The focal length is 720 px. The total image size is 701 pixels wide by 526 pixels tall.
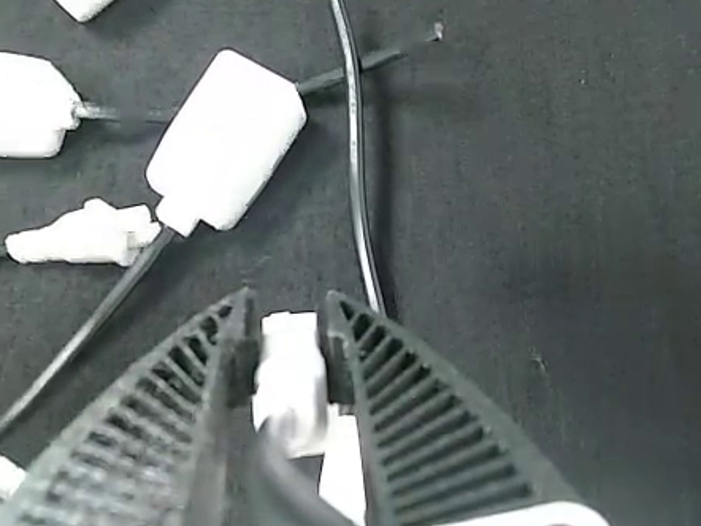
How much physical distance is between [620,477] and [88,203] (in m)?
0.180

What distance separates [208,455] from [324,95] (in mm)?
164

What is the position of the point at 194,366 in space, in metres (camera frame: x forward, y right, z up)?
(0.113, -0.024, -0.016)

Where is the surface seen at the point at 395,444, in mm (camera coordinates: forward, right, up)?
(96, 6, -24)

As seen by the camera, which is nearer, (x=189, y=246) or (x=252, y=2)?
(x=189, y=246)

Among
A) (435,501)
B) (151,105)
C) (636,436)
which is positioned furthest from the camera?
(151,105)

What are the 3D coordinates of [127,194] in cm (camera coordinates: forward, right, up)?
(24.0, -7.5, 2.3)

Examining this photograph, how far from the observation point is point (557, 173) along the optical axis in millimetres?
220

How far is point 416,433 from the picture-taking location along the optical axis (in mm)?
97

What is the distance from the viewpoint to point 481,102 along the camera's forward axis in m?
0.230

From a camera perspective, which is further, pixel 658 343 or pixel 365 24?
pixel 365 24

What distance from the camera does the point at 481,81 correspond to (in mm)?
232

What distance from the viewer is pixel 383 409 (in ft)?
0.349

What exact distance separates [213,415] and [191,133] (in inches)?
5.23

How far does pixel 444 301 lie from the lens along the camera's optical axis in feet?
0.707

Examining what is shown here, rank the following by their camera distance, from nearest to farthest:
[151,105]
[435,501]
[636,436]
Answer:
[435,501]
[636,436]
[151,105]

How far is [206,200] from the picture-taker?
215mm

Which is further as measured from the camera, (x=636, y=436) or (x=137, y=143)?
(x=137, y=143)

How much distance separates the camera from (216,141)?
21.5 centimetres

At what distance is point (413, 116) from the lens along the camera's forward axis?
0.232 meters

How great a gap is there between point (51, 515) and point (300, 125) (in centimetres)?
16.1

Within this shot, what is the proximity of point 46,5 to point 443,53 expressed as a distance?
0.150m

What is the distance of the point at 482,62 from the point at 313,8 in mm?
63
